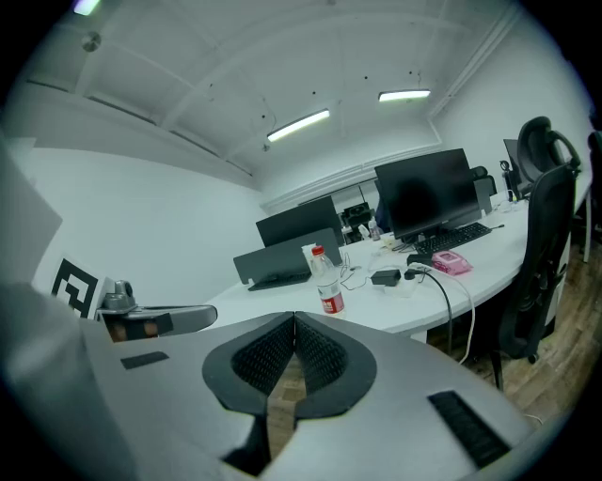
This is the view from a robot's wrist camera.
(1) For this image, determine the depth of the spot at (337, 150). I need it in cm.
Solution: 304.5 cm
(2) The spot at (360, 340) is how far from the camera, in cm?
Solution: 6.4 cm
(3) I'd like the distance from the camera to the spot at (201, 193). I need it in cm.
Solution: 194.6 cm
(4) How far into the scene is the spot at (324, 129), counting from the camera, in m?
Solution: 2.838 m
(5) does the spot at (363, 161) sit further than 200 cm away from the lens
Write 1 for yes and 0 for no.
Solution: 1
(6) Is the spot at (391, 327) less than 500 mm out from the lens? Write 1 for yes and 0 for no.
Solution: 1
